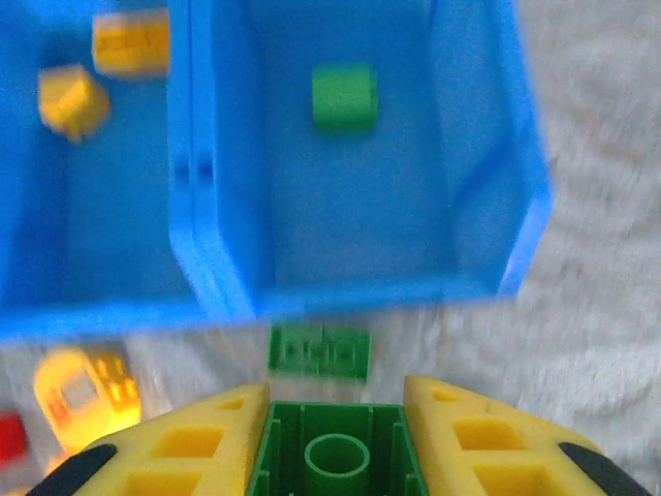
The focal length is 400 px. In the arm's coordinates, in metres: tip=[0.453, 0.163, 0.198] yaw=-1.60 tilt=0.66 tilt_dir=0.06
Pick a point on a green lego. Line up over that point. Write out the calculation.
Green lego: at (322, 448)
Going straight down, the gripper lands at: (336, 401)
Offset right in the picture ≈ -0.002 m
Offset up in the picture ≈ -0.007 m
Picture right, in the arm's axes = (cos(yaw), sin(yaw)) = (cos(-1.60), sin(-1.60)) = (-0.029, -1.000)
Picture up, in the arm's axes = (-sin(yaw), cos(yaw)) = (1.000, -0.029)
Move = offset right × picture right + offset up × picture up = -0.002 × (-0.029, -1.000) + (-0.007) × (1.000, -0.029) = (-0.007, 0.002) m
Goal = tip + move = (0.453, 0.163) + (-0.007, 0.002) = (0.446, 0.165) m
Length of the move = √((-0.007)² + 0.002²) = 0.007 m
Lined up already (within 0.02 m)? 0.007 < 0.02, so yes
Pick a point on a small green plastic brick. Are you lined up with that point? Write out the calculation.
Small green plastic brick: at (345, 98)
Going straight down, the gripper lands at: (336, 401)
Offset right in the picture ≈ 0.000 m
Offset up in the picture ≈ 0.169 m
Picture right, in the arm's axes = (cos(yaw), sin(yaw)) = (cos(-1.60), sin(-1.60)) = (-0.029, -1.000)
Picture up, in the arm's axes = (-sin(yaw), cos(yaw)) = (1.000, -0.029)
Move = offset right × picture right + offset up × picture up = 0.000 × (-0.029, -1.000) + 0.169 × (1.000, -0.029) = (0.169, -0.005) m
Goal = tip + move = (0.453, 0.163) + (0.169, -0.005) = (0.622, 0.158) m
Length of the move = √(0.169² + (-0.005)²) = 0.169 m
Lined up (within 0.02 m)? 0.169 ≥ 0.02, so no
